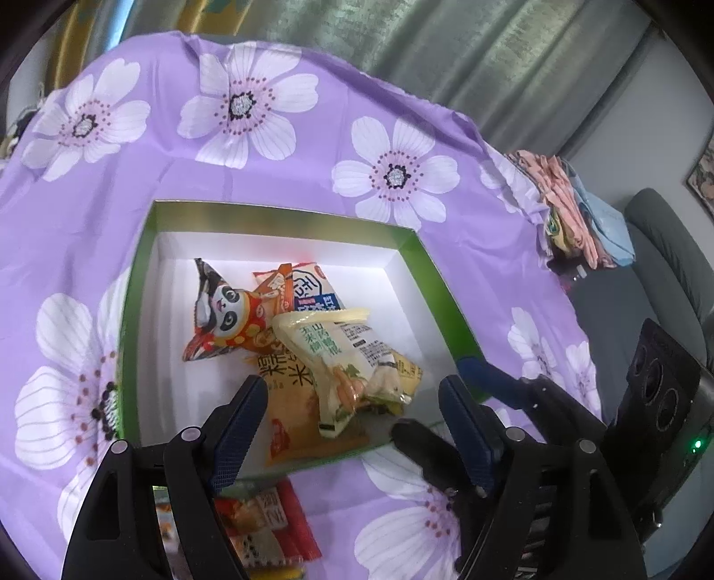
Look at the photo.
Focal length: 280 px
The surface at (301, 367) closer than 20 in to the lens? Yep
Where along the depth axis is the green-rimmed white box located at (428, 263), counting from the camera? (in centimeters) 28.1 cm
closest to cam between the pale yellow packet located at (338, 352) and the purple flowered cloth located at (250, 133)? The pale yellow packet
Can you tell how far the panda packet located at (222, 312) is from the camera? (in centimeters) 16.9 cm
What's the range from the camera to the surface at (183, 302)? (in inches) 8.0 in
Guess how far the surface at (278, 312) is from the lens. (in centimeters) 19.7 cm
